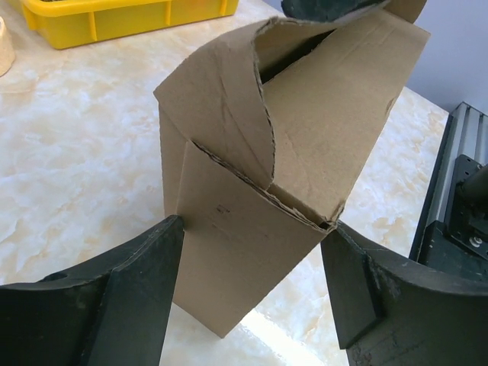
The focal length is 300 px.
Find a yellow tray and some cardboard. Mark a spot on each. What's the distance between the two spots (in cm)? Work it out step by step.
Yellow tray: pixel (70, 23), depth: about 36.2 cm
Cardboard: pixel (264, 158), depth: about 9.7 cm
Gap across the image: about 29.3 cm
Depth gap = 36.2 - 9.7 = 26.5 cm
Straight-line distance = sqrt(gap across the image^2 + depth gap^2) = sqrt(29.3^2 + 26.5^2) = 39.5 cm
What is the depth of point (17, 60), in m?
0.350
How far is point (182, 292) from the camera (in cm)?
21.3
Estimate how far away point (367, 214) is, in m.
0.360
